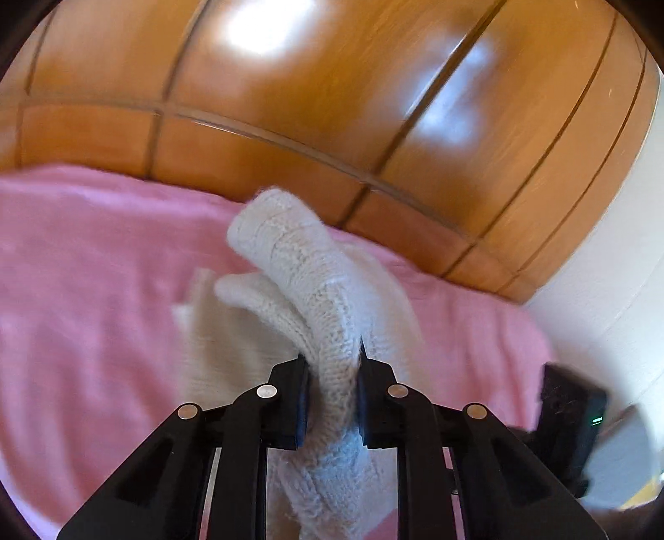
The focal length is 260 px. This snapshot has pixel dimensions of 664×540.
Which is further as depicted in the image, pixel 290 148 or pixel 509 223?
pixel 509 223

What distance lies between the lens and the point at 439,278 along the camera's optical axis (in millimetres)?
692

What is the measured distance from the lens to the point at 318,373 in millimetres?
100

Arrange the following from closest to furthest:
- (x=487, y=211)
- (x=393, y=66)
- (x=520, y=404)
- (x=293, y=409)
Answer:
(x=293, y=409) → (x=393, y=66) → (x=520, y=404) → (x=487, y=211)

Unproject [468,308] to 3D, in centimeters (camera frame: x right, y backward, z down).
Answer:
(37.5, -63.2, 10.3)

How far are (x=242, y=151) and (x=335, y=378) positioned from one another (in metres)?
0.391

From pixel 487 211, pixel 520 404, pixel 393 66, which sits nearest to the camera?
pixel 393 66

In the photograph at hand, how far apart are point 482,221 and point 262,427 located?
676mm

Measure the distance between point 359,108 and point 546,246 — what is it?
0.900 m

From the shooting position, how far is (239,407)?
67 millimetres

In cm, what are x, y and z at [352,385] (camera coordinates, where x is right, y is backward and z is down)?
(0.8, -9.6, 4.6)

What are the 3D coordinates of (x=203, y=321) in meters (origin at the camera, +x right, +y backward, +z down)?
(-0.105, -0.189, 0.041)

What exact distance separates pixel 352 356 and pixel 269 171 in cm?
38.5

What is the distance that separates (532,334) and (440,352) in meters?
0.792

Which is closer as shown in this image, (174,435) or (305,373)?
(174,435)

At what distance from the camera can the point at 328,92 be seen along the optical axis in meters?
0.332

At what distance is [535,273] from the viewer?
0.870 metres

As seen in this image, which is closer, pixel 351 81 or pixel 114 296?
pixel 114 296

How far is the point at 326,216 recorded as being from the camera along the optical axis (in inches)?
19.53

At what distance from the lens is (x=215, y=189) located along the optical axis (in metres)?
0.403

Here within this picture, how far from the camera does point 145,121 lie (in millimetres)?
274

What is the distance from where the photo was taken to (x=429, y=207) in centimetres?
51.9

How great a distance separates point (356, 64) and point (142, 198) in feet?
1.256
